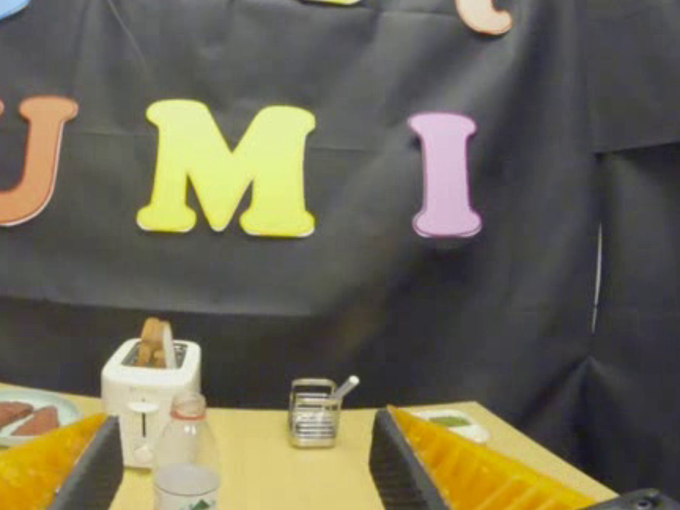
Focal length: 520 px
Operator: Quick one: depth of the surface at (400, 169), in meters? Leave out the unit.
Robot: 1.039
Operator: Which is the more faraway one, the surface at (391, 271) or the surface at (92, 282)?
Robot: surface at (391, 271)
Operator: Estimate depth: the surface at (602, 183). Measure in meters. Leave out the unit.
Robot: 1.155
Operator: How far is the surface at (92, 282) away from the surface at (391, 271), in meters? Leave out the unit.
Robot: 0.580
